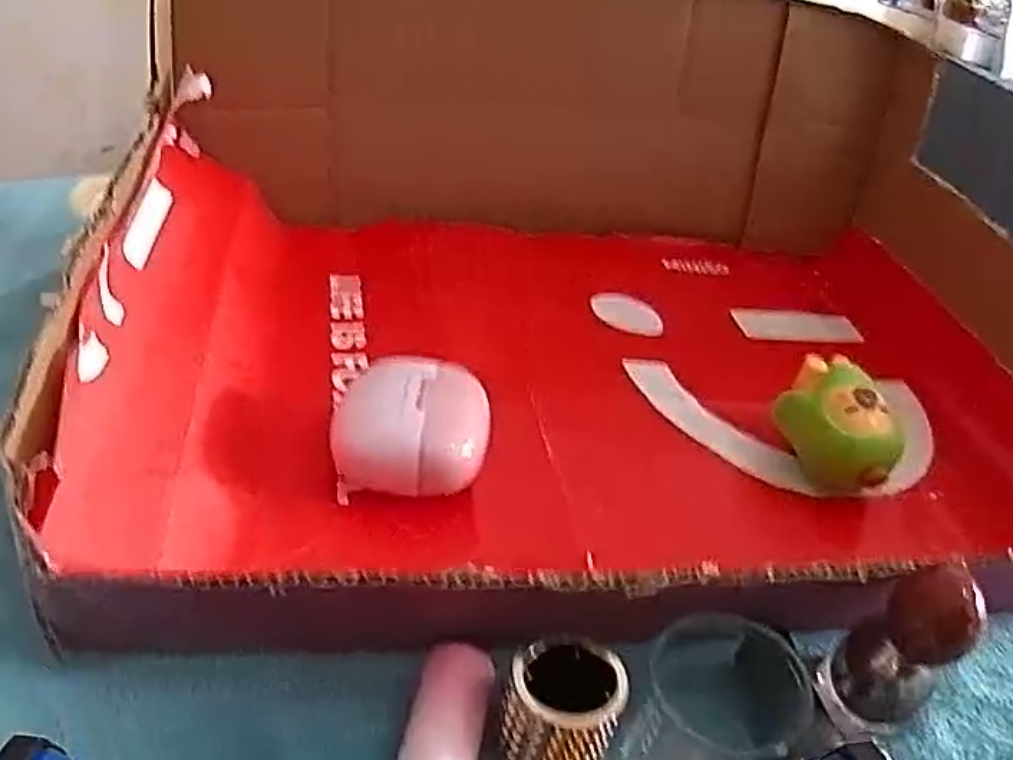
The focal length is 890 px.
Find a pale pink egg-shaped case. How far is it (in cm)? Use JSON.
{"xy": [409, 443], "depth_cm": 25.0}
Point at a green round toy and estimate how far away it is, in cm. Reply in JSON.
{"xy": [842, 438], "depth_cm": 27.0}
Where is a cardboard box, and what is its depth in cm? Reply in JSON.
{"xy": [101, 620], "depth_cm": 19.6}
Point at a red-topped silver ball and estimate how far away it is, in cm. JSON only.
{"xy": [934, 620], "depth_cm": 18.8}
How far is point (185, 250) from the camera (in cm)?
31.8
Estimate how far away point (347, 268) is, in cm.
37.6
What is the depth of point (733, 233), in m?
0.430
